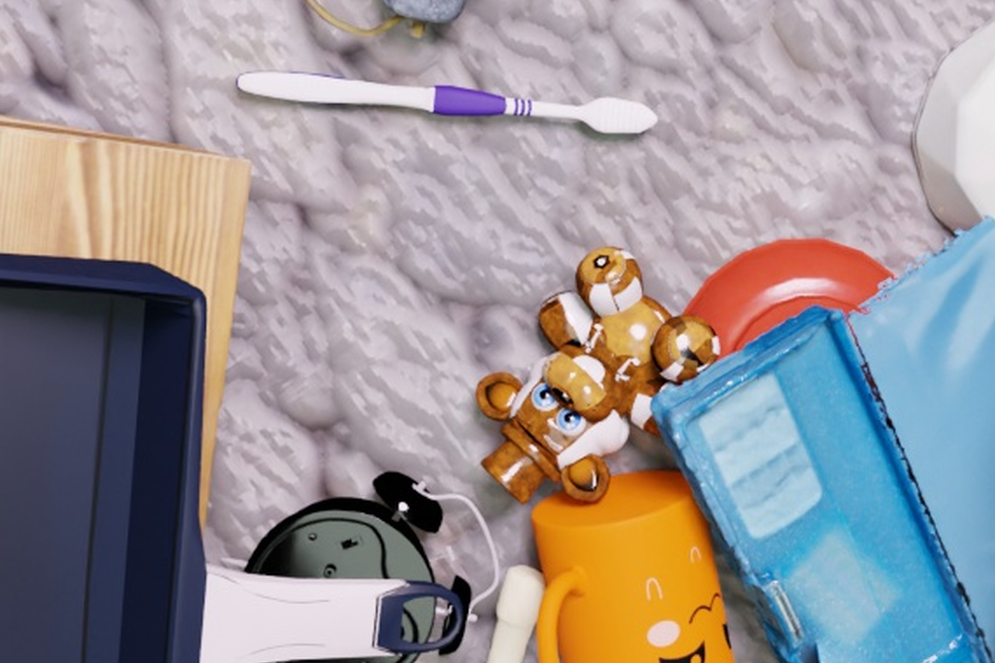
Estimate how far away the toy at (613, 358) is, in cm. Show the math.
Edge pixels: (656, 301), (501, 485)
Actual size: about 10.8 cm
Size in the image = sqrt((656 - 501)^2 + (485 - 301)^2) = 241 px
Focal length: about 1600 px
Distance from the camera = focal length * actual size / size in the image = 1600 * 10.8 / 241 = 71.7 cm
